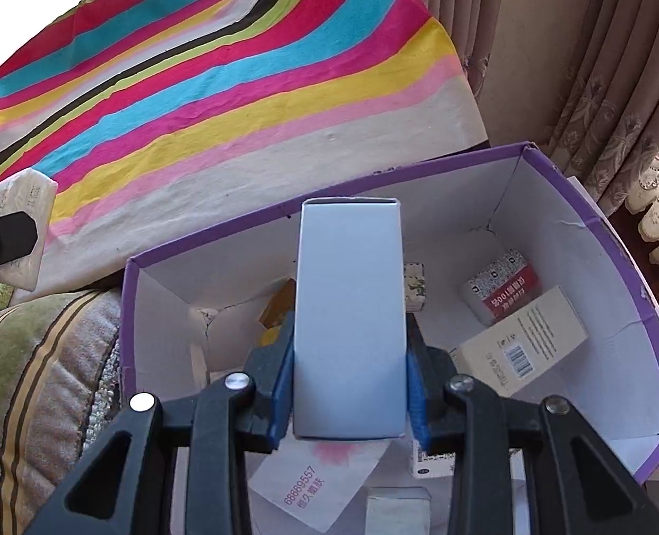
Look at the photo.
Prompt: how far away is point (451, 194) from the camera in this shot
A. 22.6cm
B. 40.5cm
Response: A.

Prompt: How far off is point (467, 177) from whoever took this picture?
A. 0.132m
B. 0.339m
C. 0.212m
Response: C.

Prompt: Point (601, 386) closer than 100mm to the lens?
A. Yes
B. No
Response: B.

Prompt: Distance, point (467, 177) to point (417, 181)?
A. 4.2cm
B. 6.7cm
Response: A.

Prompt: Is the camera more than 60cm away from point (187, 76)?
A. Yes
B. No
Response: B.

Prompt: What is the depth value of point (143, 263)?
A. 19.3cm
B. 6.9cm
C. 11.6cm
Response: A.

